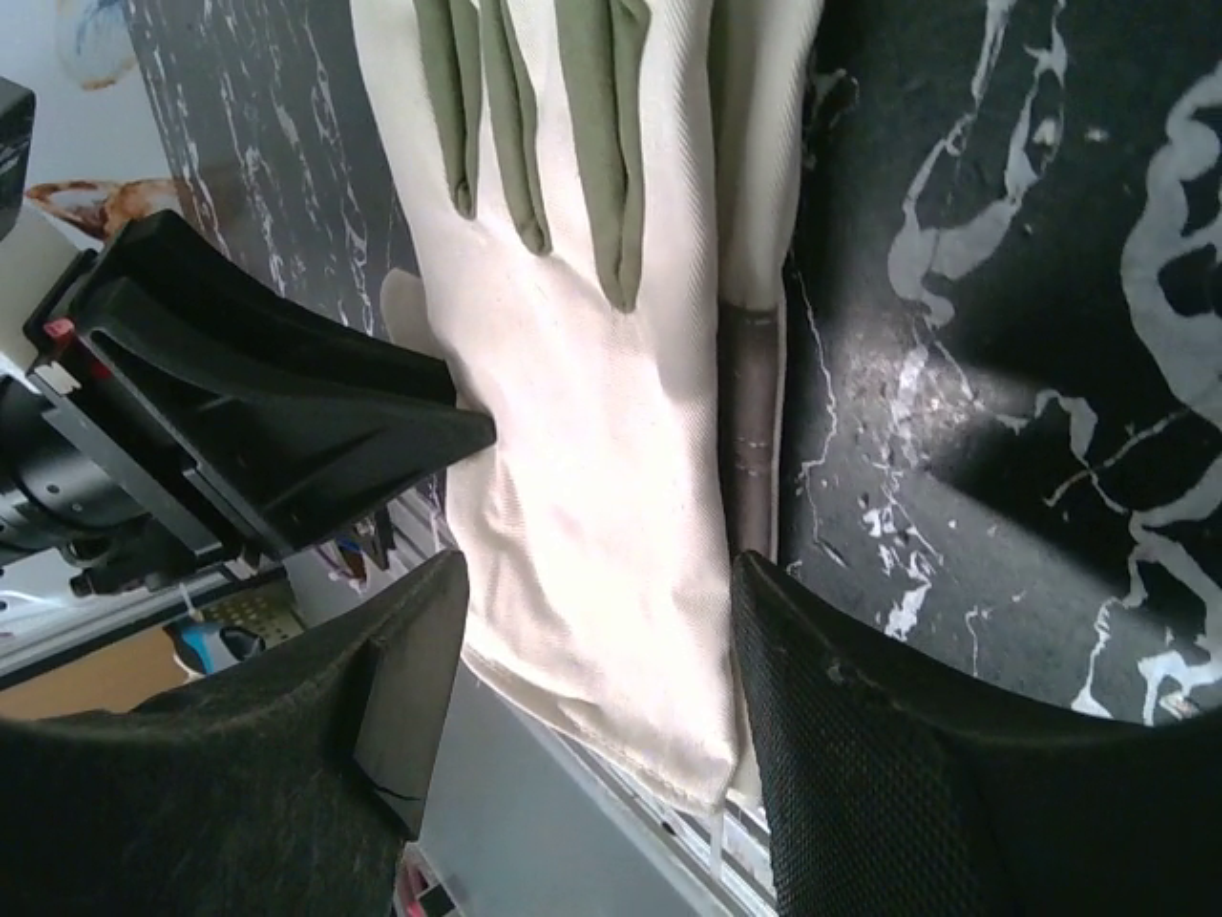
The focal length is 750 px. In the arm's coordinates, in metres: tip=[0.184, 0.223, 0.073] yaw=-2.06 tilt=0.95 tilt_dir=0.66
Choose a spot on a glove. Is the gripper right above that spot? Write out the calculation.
Glove: at (545, 128)
Where the gripper would land: (799, 471)
Offset right in the image ~ -0.061 m
Offset up in the image ~ 0.073 m
Image right, in the arm's axes = (cos(yaw), sin(yaw)) = (cos(-2.06), sin(-2.06)) = (-0.470, -0.883)
Image up, in the arm's axes = (-sin(yaw), cos(yaw)) = (0.883, -0.470)
Move = offset right * image right + offset up * image up = -0.061 * (-0.470, -0.883) + 0.073 * (0.883, -0.470) = (0.093, 0.020) m
New position = tip + move = (0.184, 0.223) + (0.093, 0.020) = (0.277, 0.243) m
Distance to move = sqrt(0.093**2 + 0.020**2) = 0.095 m
Lined up (within 0.02 m)? 0.095 >= 0.02, so no
